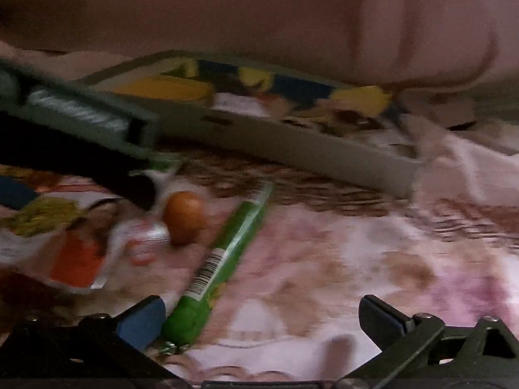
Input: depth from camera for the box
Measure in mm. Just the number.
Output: 228
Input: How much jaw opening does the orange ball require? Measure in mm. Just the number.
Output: 29
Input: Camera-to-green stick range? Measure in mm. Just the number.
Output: 175
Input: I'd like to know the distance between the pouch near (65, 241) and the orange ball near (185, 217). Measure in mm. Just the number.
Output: 72
